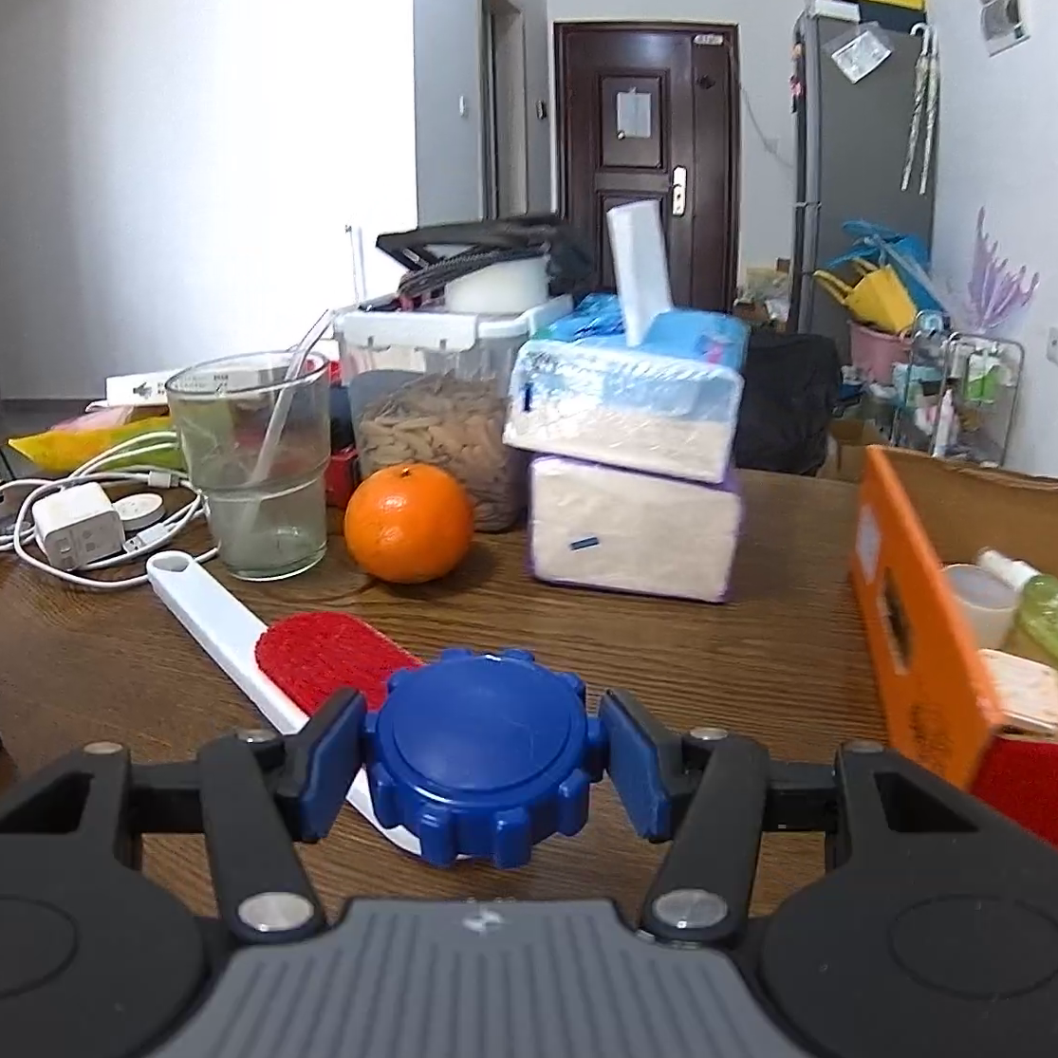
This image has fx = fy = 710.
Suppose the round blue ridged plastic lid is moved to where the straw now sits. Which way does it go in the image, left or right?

Left

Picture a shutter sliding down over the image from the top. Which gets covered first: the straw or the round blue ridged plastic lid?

The straw

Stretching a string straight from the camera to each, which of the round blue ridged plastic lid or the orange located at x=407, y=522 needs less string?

The round blue ridged plastic lid

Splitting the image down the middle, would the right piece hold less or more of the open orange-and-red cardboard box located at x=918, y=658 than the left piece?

More

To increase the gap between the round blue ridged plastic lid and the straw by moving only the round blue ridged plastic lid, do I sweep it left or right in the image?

Right

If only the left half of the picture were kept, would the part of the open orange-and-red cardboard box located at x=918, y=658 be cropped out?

Yes

